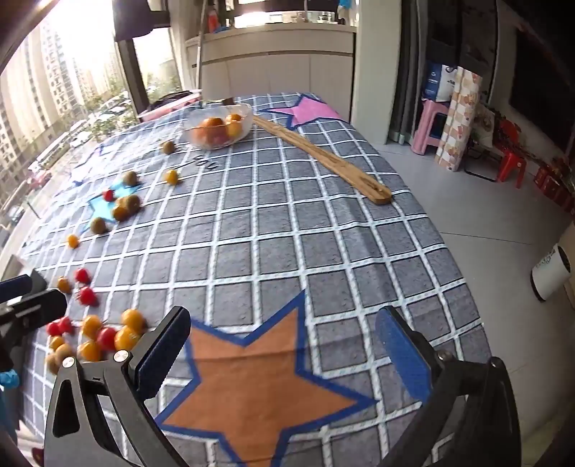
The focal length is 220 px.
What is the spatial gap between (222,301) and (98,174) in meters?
0.449

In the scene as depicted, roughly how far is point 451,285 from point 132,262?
0.324m

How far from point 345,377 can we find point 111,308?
0.723 feet

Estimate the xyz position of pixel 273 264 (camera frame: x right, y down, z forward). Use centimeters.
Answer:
(-0.7, 1.7, 19.0)

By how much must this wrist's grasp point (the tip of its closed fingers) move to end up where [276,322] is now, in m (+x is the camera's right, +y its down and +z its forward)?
(-0.004, 0.022, 0.028)

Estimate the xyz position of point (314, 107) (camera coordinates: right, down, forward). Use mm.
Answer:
(75, -309, 423)

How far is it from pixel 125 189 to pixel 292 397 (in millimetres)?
365

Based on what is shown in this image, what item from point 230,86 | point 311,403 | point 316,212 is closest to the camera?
point 311,403

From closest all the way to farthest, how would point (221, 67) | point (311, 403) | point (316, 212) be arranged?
point (311, 403) < point (316, 212) < point (221, 67)

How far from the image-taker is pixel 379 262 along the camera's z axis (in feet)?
0.595

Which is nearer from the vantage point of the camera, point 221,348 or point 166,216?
point 221,348

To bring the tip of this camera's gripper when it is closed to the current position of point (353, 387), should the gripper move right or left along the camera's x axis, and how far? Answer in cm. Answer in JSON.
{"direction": "right", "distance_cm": 4.8}

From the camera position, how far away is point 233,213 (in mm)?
232

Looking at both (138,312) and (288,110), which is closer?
(138,312)

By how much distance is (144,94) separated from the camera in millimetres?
908

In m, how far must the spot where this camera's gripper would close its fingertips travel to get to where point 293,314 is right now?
0.037

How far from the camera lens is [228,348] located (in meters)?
0.146

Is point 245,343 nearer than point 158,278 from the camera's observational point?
Yes

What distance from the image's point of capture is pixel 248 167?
28.5 centimetres

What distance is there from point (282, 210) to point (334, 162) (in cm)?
10.8

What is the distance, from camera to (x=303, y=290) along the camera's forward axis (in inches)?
6.79

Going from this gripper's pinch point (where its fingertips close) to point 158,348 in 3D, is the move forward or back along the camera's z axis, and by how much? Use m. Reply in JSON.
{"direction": "back", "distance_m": 0.058}

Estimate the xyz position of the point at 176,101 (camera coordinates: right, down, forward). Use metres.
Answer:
(-0.515, -0.709, 0.828)

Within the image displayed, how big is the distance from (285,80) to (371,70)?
583mm

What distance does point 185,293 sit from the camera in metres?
0.176

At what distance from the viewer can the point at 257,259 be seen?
0.636 ft

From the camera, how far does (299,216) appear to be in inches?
8.76
